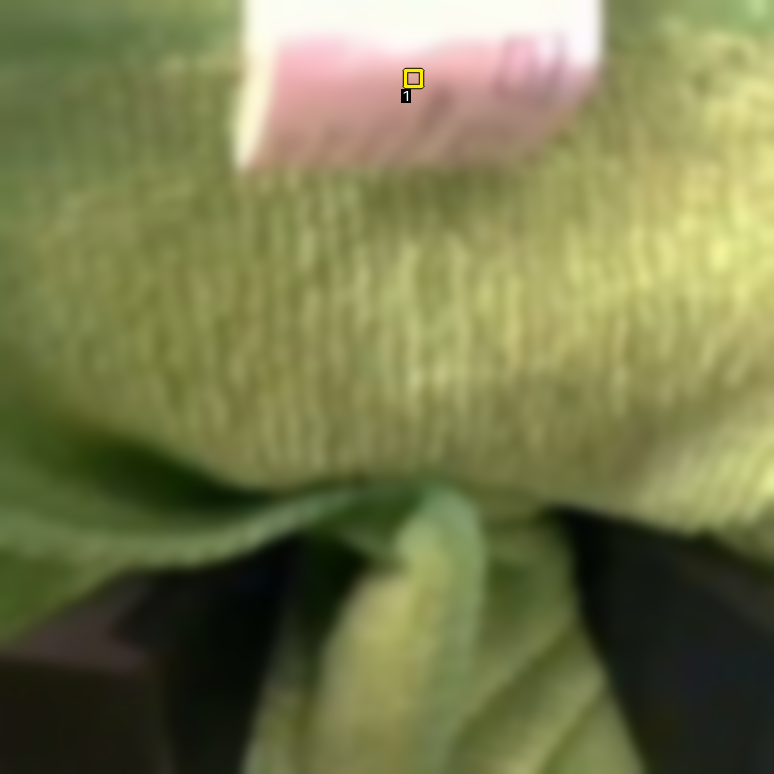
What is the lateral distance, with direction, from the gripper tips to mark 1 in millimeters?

7 mm left.

